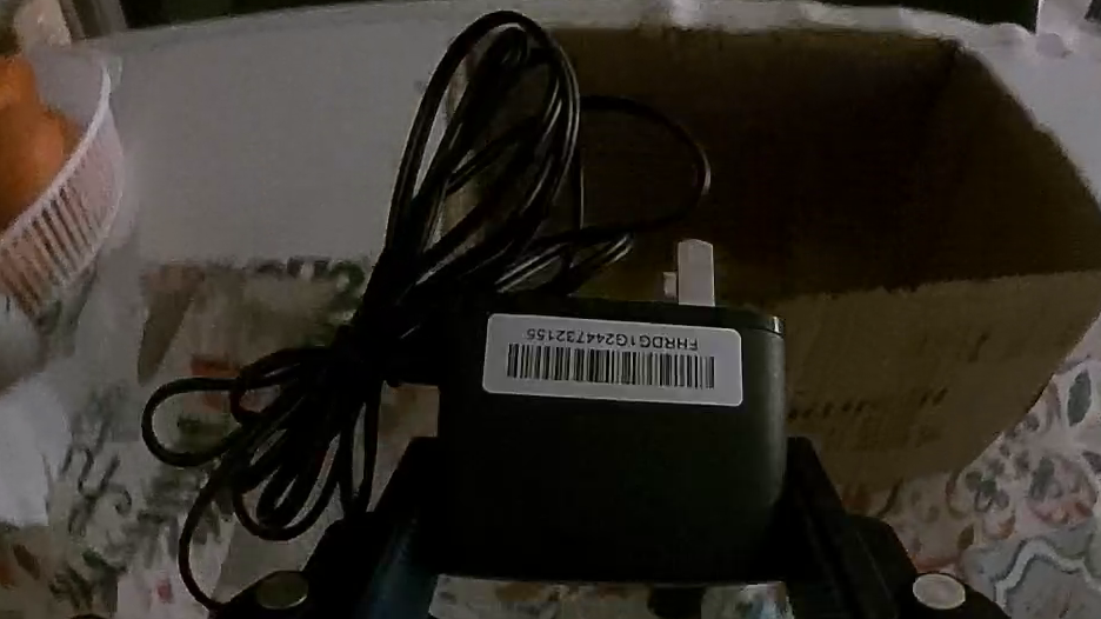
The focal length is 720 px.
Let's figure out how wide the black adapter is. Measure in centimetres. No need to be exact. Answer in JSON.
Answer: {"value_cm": 5}
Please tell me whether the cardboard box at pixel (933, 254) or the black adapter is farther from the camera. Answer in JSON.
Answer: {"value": "cardboard box"}
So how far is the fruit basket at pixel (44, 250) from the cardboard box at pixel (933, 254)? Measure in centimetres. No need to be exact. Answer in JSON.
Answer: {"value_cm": 50}
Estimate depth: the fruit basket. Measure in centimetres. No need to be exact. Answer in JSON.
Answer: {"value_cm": 33}
